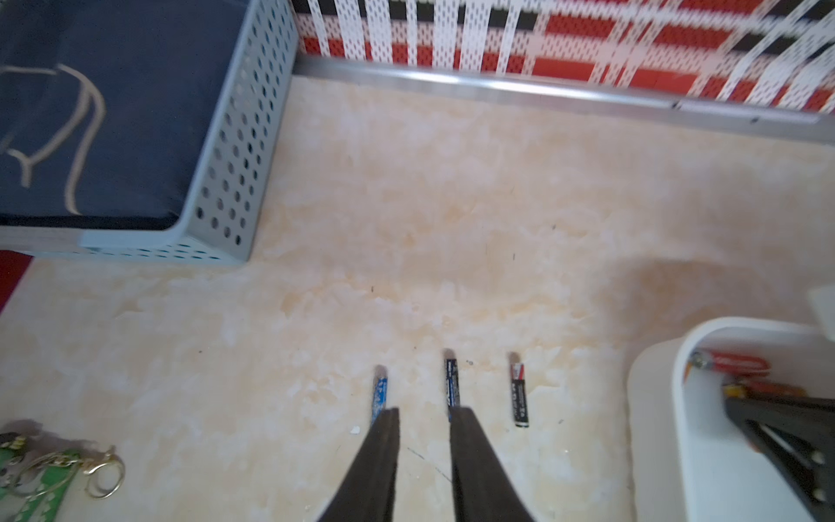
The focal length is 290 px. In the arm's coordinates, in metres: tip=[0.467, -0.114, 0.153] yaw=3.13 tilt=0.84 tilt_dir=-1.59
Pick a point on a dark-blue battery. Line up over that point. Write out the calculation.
Dark-blue battery: pixel (452, 384)
Going straight down, the gripper lands at: (419, 397)
Error right in the picture ≈ 0.026 m
Error up in the picture ≈ 0.009 m
Picture right, in the arm's axes = (cos(yaw), sin(yaw)) = (cos(3.13), sin(3.13)) = (-1.000, 0.012)
Picture up, in the arm's axes = (-sin(yaw), cos(yaw)) = (-0.012, -1.000)
Move = error right × picture right + error up × picture up = 0.026 × (-1.000, 0.012) + 0.009 × (-0.012, -1.000) = (-0.026, -0.009) m
Goal = tip + move = (0.467, -0.114) + (-0.026, -0.009) = (0.441, -0.123) m
Distance to move = √((-0.026)² + (-0.009)²) = 0.028 m
Lined up before the move (within 0.02 m)? 0.028 ≥ 0.02, so no
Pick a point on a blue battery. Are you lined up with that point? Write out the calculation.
Blue battery: pixel (379, 393)
Going straight down, the gripper lands at: (419, 397)
Error right in the picture ≈ -0.031 m
Error up in the picture ≈ 0.003 m
Picture right, in the arm's axes = (cos(yaw), sin(yaw)) = (cos(3.13), sin(3.13)) = (-1.000, 0.012)
Picture up, in the arm's axes = (-sin(yaw), cos(yaw)) = (-0.012, -1.000)
Move = error right × picture right + error up × picture up = -0.031 × (-1.000, 0.012) + 0.003 × (-0.012, -1.000) = (0.031, -0.003) m
Goal = tip + move = (0.467, -0.114) + (0.031, -0.003) = (0.498, -0.117) m
Distance to move = √(0.031² + (-0.003)²) = 0.031 m
Lined up (within 0.02 m)? 0.031 ≥ 0.02, so no
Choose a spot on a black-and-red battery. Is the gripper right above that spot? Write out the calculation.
Black-and-red battery: pixel (519, 393)
Going straight down, the gripper lands at: (419, 397)
Error right in the picture ≈ 0.077 m
Error up in the picture ≈ 0.003 m
Picture right, in the arm's axes = (cos(yaw), sin(yaw)) = (cos(3.13), sin(3.13)) = (-1.000, 0.012)
Picture up, in the arm's axes = (-sin(yaw), cos(yaw)) = (-0.012, -1.000)
Move = error right × picture right + error up × picture up = 0.077 × (-1.000, 0.012) + 0.003 × (-0.012, -1.000) = (-0.077, -0.002) m
Goal = tip + move = (0.467, -0.114) + (-0.077, -0.002) = (0.390, -0.116) m
Distance to move = √((-0.077)² + (-0.002)²) = 0.077 m
Lined up (within 0.02 m)? 0.077 ≥ 0.02, so no
